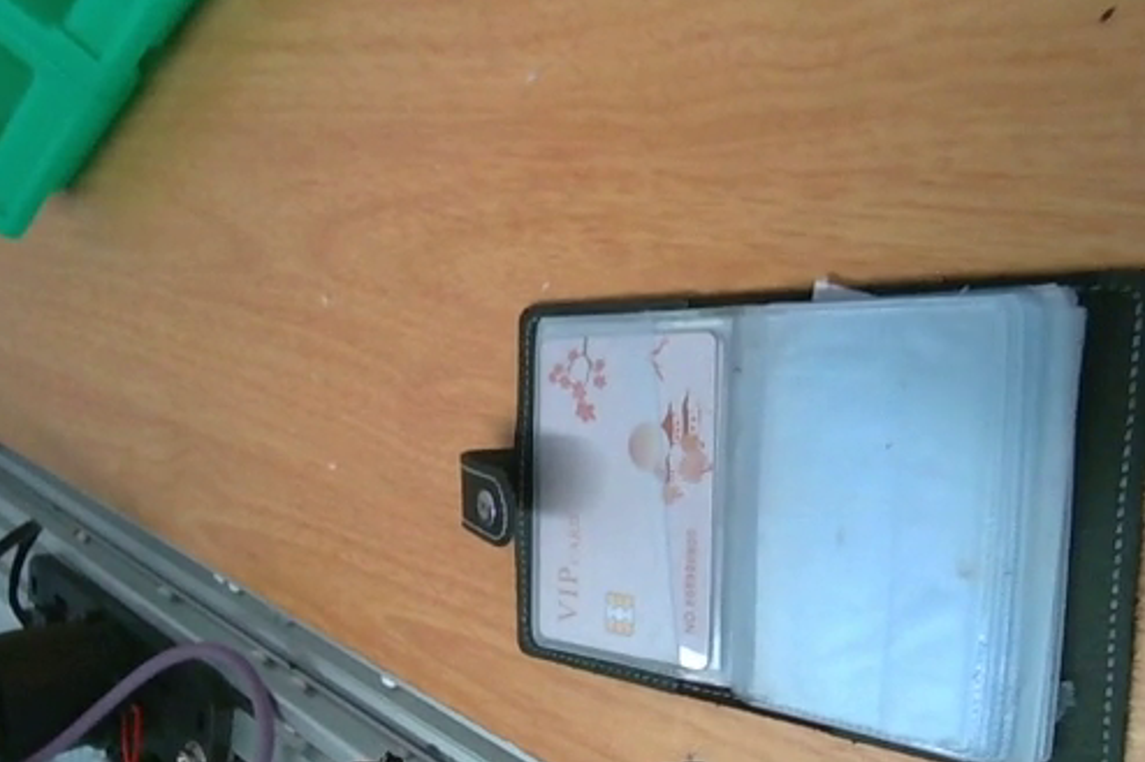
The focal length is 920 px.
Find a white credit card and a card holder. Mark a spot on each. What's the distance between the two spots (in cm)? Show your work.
White credit card: at (629, 413), depth: about 24.0 cm
Card holder: at (701, 656), depth: about 23.0 cm
Offset across the image: about 6.4 cm
Depth offset = 24.0 - 23.0 = 1.0 cm
Distance = sqrt(offset across the image^2 + depth offset^2) = sqrt(6.4^2 + 1.0^2) = 6.5 cm
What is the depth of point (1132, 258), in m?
0.17
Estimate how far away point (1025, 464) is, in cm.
17.5
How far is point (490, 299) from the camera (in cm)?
27.9
